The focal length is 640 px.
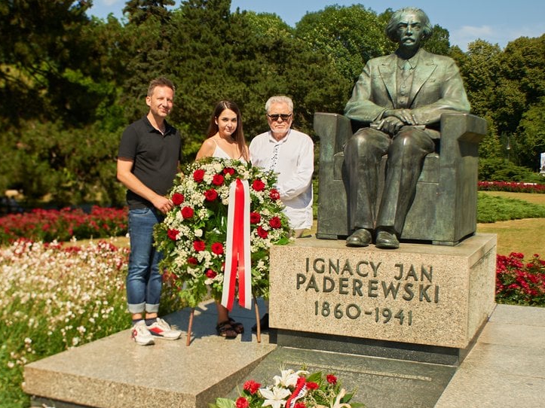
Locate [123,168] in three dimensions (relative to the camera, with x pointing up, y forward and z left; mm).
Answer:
(254, 4639, 1082)

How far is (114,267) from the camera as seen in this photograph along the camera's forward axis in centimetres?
766

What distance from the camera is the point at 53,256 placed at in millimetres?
8254

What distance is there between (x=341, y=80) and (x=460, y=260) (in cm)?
1787

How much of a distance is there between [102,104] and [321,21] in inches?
908

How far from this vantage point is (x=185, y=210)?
15.0ft

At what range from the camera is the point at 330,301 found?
4496 millimetres

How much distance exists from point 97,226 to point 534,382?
12.4 m

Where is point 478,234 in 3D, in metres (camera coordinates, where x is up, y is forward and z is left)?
(-0.28, 5.96, -1.90)

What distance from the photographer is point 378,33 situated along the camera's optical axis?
40.2 meters

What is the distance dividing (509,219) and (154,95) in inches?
634

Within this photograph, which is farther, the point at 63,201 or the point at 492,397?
the point at 63,201

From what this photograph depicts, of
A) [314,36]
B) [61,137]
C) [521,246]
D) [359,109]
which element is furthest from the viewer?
[314,36]

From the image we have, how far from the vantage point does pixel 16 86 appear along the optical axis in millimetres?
19175

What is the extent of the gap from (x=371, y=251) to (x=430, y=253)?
39 centimetres

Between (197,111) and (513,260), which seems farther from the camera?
(197,111)

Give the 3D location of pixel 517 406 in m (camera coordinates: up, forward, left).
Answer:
(-1.13, 3.61, -1.36)

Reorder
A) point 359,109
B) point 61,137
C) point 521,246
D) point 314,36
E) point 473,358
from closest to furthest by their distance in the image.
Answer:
1. point 473,358
2. point 359,109
3. point 521,246
4. point 61,137
5. point 314,36

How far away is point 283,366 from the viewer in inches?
171

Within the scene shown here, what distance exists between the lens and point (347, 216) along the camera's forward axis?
5.06 m

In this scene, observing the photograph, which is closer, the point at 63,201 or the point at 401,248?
the point at 401,248

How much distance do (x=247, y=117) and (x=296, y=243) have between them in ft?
44.2

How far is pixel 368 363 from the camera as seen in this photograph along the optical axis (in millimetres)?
4339
